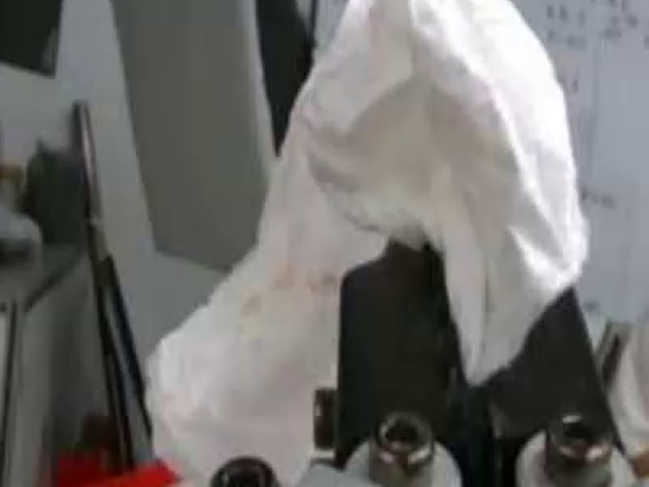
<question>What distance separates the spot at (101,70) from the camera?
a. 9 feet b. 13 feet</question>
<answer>a.</answer>
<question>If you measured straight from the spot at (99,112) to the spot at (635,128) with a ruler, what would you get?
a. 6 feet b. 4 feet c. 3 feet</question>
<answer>a.</answer>
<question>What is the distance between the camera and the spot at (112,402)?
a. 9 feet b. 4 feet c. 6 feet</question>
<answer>a.</answer>
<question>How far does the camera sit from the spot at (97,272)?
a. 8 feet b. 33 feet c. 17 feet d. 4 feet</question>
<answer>a.</answer>
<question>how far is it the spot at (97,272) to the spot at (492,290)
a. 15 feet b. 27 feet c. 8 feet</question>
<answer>c.</answer>
